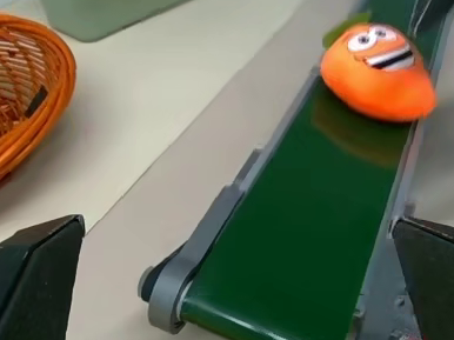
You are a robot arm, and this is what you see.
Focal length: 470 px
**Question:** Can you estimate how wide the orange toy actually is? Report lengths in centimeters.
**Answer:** 8.5 cm

